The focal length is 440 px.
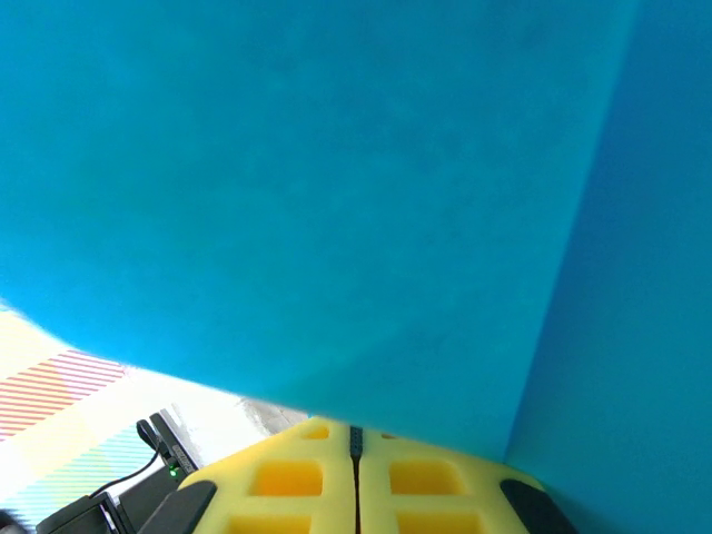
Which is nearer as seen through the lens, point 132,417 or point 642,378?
point 642,378

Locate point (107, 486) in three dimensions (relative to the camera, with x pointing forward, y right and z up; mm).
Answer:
(431, -242, -217)

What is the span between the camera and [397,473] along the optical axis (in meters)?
0.070

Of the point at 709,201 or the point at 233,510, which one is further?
the point at 233,510

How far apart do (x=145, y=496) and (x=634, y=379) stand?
19.03 inches

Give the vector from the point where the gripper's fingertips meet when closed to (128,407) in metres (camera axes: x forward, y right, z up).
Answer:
(0.620, -0.367, -0.193)

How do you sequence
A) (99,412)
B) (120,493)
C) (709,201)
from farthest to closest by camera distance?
(99,412)
(120,493)
(709,201)

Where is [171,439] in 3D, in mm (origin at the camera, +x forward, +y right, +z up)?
(465, -192, -184)

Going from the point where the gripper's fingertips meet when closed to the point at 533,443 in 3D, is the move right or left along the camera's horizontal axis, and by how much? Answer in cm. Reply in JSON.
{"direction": "right", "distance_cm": 2.5}

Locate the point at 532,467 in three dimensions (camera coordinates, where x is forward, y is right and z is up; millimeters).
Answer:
(64, 27, -29)

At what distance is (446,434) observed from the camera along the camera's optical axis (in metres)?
0.071

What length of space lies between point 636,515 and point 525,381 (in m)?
0.020

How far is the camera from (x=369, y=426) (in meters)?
0.077

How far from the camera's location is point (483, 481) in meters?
0.062

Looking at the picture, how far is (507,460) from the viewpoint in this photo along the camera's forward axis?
0.067 meters

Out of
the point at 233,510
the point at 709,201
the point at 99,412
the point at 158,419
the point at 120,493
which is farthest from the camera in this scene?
the point at 99,412

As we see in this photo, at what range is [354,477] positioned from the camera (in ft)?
0.213

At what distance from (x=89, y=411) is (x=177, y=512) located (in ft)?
2.461

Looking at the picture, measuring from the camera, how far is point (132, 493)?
1.377 ft

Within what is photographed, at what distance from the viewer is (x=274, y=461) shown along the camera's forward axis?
7.0 centimetres

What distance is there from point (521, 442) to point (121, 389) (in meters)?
0.765

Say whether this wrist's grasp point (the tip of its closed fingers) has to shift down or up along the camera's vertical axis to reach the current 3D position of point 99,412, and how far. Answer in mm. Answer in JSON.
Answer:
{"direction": "down", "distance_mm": 192}

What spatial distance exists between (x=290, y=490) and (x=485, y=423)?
0.110 feet

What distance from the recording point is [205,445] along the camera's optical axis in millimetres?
370

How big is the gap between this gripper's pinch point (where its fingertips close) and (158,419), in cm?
47.3
